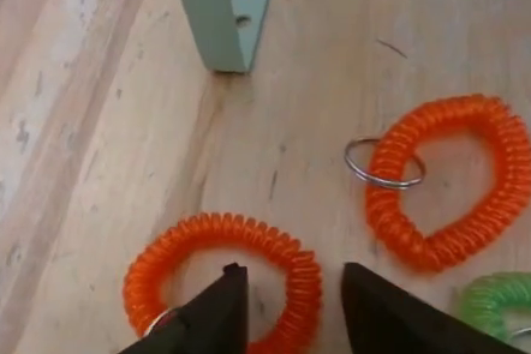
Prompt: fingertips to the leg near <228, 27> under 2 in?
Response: nope

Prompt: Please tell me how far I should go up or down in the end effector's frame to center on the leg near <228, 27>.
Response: up 2.7 in

